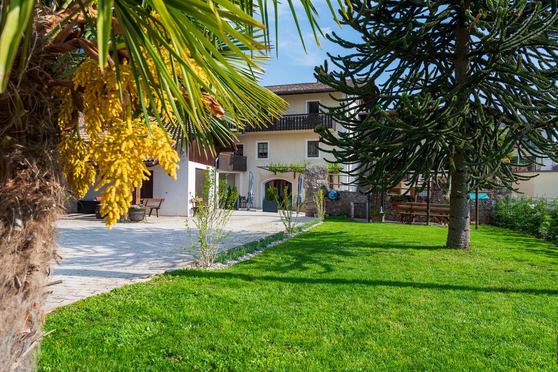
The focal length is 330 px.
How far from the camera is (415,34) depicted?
656 cm

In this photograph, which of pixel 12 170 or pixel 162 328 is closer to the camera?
pixel 12 170

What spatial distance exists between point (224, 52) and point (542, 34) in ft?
24.7

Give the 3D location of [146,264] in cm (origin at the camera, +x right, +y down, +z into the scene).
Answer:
(-253, 151, 628)

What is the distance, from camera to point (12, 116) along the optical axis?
4.63 ft

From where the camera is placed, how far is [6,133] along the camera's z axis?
144cm

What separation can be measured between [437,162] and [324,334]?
239 inches

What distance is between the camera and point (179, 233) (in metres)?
11.1

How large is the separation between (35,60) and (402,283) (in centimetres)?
518

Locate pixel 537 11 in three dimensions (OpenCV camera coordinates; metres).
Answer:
(4.40, -2.97, 5.55)

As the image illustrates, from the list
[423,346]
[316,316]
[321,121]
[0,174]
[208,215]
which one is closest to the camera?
[0,174]

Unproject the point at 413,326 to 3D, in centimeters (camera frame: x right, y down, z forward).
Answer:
(144, 152, 350)

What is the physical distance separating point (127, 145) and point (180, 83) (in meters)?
0.80

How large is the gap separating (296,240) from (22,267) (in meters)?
7.97

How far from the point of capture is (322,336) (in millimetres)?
3192

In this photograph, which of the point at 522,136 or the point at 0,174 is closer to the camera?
the point at 0,174

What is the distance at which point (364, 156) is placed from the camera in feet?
21.8

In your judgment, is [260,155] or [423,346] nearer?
[423,346]

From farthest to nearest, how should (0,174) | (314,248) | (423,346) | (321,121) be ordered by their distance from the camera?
(321,121), (314,248), (423,346), (0,174)

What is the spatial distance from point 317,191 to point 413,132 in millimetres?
11747

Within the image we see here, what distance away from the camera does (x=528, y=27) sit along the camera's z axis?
5.96m

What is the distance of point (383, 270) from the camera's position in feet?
19.4

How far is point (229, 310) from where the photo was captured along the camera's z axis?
3.81m
